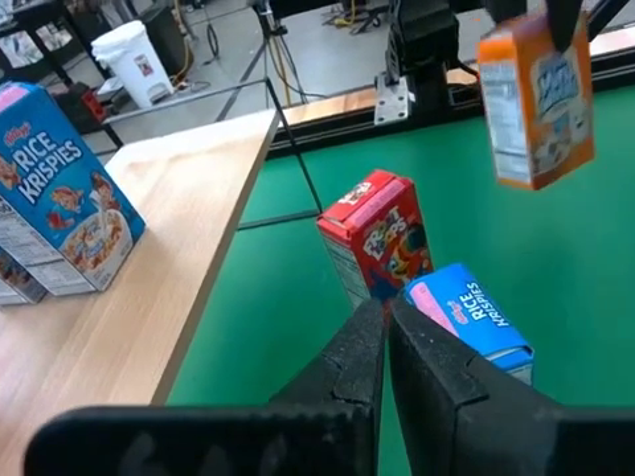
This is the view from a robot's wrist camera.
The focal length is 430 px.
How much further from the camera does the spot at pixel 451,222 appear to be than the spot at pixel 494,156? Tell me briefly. It's 96 mm deeper.
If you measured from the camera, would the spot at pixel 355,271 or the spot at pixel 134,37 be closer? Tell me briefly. The spot at pixel 355,271 is closest.
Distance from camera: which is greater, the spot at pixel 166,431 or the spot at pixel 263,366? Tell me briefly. The farther one is the spot at pixel 263,366.
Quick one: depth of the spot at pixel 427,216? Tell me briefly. Maybe 476 mm.
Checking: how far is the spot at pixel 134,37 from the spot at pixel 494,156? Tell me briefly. Around 3702 mm.
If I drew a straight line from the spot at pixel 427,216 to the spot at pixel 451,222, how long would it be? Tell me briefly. I'd say 30 mm.
